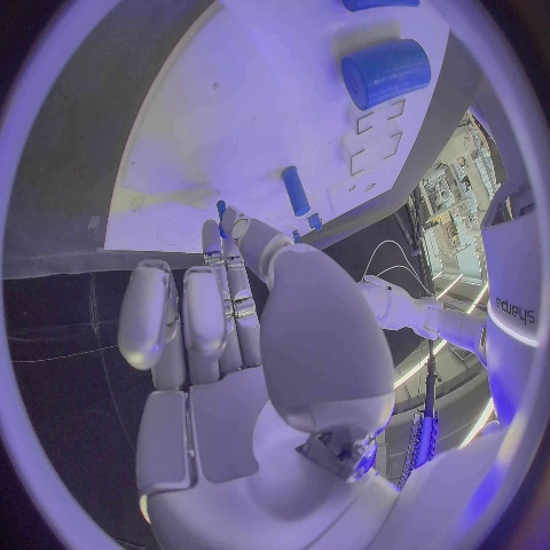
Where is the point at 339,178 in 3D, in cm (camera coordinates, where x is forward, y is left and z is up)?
(19.3, -10.2, 11.1)

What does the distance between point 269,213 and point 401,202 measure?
0.60 meters

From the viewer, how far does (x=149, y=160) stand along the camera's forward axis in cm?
8.4

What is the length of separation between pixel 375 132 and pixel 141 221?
25.6 centimetres

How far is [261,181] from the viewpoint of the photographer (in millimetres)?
159

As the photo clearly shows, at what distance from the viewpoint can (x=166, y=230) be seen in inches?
6.73

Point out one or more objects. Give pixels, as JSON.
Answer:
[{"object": "small blue pin", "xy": [220, 211]}]

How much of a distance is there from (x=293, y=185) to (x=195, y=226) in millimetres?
135

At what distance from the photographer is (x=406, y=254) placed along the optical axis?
577 millimetres

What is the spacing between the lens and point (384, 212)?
19.77 inches

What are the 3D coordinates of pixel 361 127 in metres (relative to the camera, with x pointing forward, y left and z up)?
(0.102, -0.085, 0.108)

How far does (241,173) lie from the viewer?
0.452 feet

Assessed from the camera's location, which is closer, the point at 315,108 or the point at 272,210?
the point at 315,108

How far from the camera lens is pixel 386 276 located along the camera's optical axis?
0.62 meters

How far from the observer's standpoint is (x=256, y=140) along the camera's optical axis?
0.11 metres

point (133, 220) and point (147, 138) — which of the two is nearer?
point (147, 138)

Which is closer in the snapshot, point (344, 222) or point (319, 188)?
point (319, 188)

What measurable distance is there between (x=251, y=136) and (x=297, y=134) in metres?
0.04
